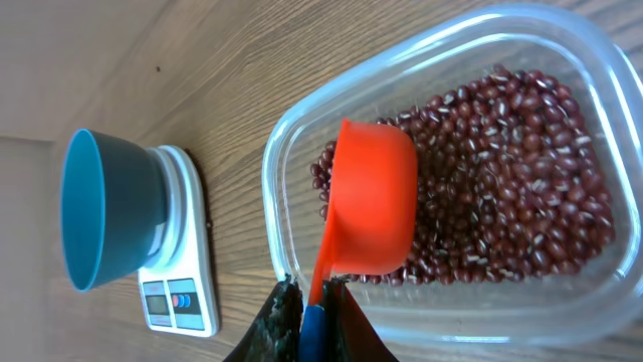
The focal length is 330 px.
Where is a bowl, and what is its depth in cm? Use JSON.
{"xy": [550, 311], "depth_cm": 15.7}
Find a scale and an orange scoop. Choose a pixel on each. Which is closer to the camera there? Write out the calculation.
Scale: pixel (175, 277), depth ≈ 36.3 cm
Orange scoop: pixel (367, 240), depth ≈ 12.5 cm
Comparison: 12.5 < 36.3
Closer: orange scoop
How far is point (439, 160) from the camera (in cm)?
16.2
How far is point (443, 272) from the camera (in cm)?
16.2
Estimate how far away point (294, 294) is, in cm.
8.2
